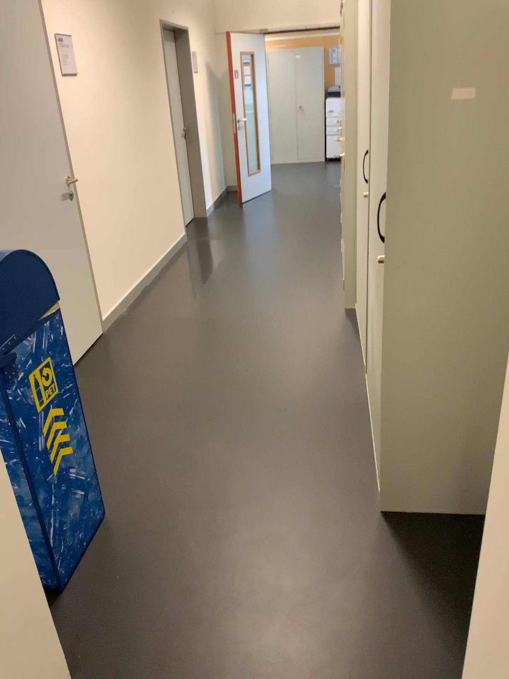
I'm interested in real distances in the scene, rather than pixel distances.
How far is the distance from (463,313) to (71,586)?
155 cm

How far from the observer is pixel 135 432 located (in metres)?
2.66

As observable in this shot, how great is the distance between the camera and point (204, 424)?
2.70 metres

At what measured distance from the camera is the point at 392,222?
5.63ft

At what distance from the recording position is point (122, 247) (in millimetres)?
4137

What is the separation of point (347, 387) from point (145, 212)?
100 inches

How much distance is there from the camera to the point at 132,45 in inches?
173

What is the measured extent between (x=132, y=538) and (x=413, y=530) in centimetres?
101

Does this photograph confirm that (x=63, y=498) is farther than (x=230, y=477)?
No

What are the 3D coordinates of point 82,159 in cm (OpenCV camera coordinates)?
(-106, -107, 348)

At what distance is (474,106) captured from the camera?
1.50 meters

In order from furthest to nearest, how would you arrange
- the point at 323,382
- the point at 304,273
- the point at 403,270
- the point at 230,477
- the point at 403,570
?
the point at 304,273 > the point at 323,382 > the point at 230,477 > the point at 403,570 > the point at 403,270

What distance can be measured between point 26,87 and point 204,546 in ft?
7.67

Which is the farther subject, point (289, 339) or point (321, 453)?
point (289, 339)

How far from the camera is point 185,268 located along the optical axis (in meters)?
5.00

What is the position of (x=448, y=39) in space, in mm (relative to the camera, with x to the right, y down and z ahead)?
(499, -749, 1443)

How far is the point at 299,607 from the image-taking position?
173 cm

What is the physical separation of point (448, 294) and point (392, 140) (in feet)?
1.61

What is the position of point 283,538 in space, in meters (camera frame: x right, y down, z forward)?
(0.11, 0.73, 2.00)

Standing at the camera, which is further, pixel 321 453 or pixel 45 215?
pixel 45 215

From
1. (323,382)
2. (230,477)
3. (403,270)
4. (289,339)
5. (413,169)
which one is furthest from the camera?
(289,339)

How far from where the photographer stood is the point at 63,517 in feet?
6.00

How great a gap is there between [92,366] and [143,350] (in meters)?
0.32
